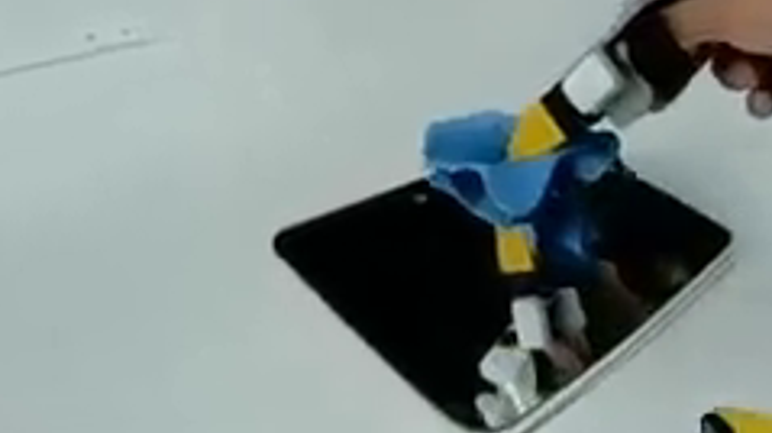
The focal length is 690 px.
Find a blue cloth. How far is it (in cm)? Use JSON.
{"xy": [502, 189], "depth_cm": 37.1}
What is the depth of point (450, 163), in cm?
39.5
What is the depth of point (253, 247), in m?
0.36
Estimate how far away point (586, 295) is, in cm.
31.7
